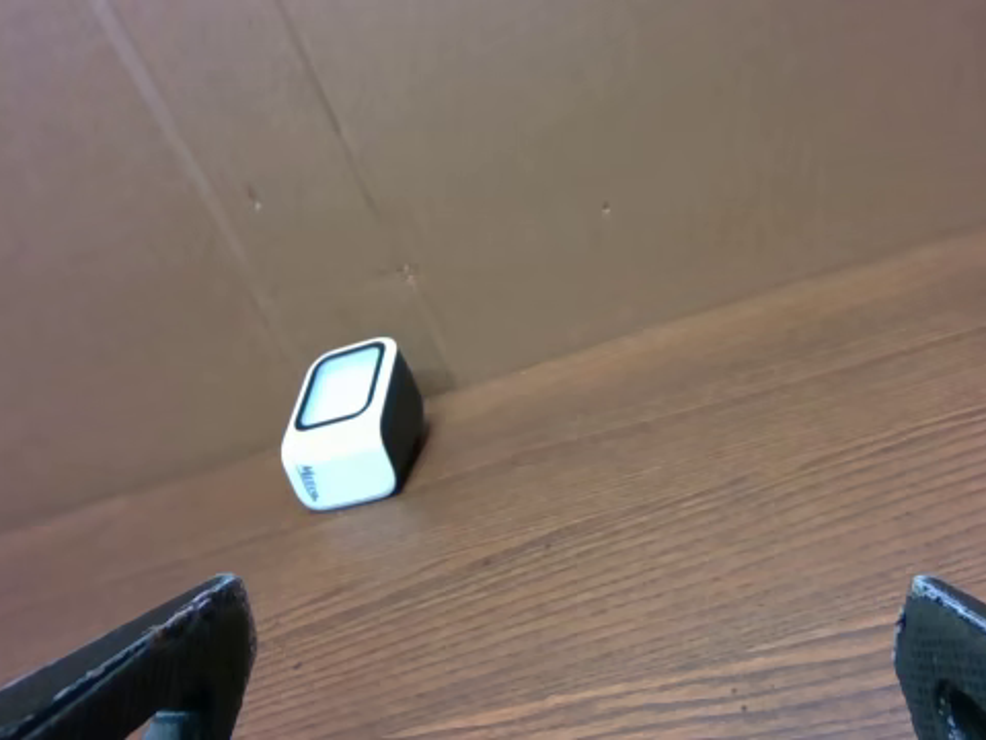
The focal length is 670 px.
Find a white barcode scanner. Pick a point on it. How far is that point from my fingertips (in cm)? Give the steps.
Where the fingertips would meet: pixel (569, 612), depth ≈ 9.5 cm
White barcode scanner: pixel (352, 445), depth ≈ 49.9 cm
Ahead = object depth − fingertip depth = 49.9 − 9.5 = 40.4 cm
Right of the fingertips ≈ -16.4 cm
Down from the fingertips ≈ 2.3 cm
Straight-line distance = √(ahead² + right² + down²) = √(40.4² + (-16.4)² + 2.3²) = 43.7 cm
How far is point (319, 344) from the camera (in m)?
0.653
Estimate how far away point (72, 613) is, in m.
0.528
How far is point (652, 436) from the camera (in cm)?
46.6
